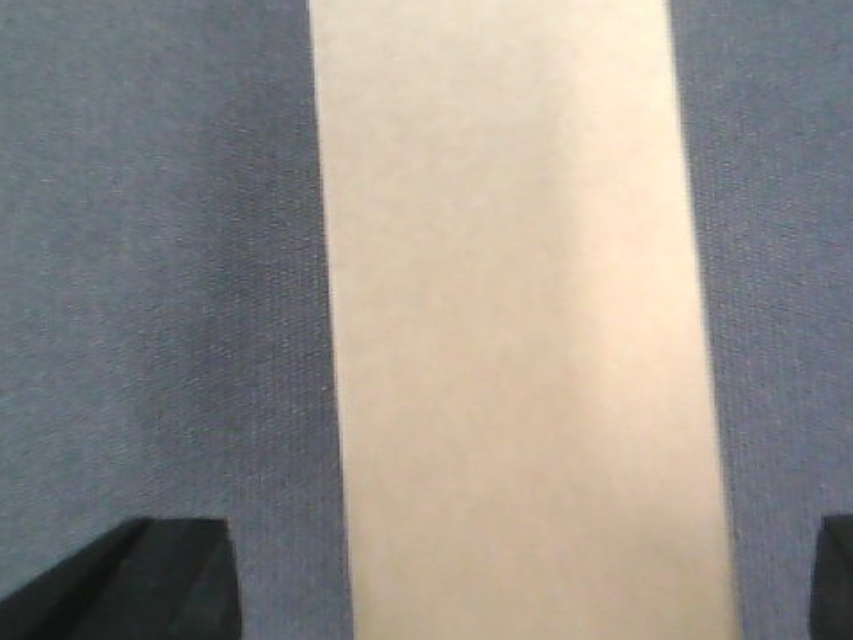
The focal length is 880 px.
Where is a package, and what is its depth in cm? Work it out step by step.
Pixel: (519, 377)
Edges: (337, 372), (705, 347)
Span in pixels = sqrt((705 - 337)^2 + (372 - 347)^2) = 369 px
Physical span ≈ 5.1 cm
Depth = focal length * physical span / span in pixels = 880 * 5.1 / 369 = 12.2 cm
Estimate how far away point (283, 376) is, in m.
0.268
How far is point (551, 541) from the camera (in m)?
0.116
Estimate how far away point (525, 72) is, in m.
0.128
